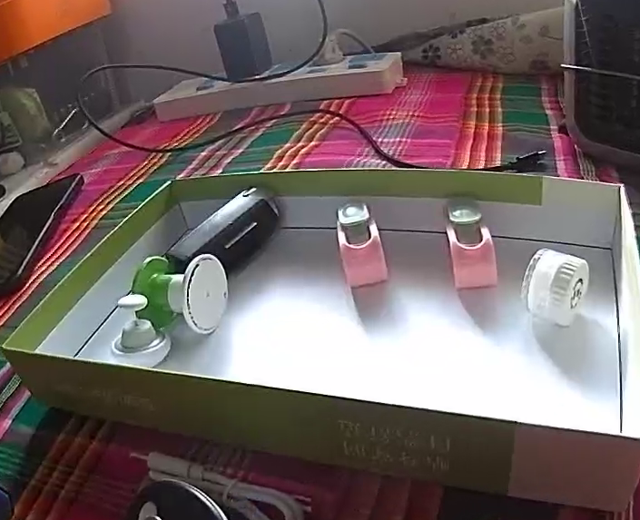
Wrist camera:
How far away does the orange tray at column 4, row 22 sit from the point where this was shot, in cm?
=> 50.3 centimeters from the camera.
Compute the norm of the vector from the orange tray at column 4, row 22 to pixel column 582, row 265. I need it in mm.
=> ~600 millimeters
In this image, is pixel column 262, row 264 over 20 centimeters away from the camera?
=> Yes.
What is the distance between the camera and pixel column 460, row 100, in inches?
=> Maybe 18.2 inches.
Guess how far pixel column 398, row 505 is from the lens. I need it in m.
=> Somewhere near 0.156 meters.
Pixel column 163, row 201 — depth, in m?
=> 0.310 meters or so.
